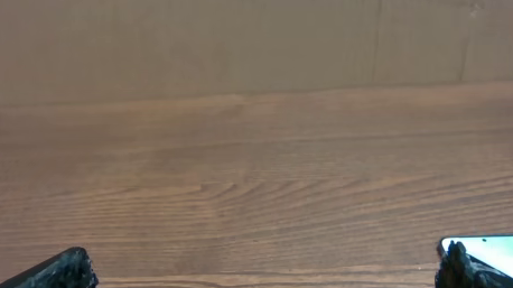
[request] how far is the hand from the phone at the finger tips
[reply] About 278mm
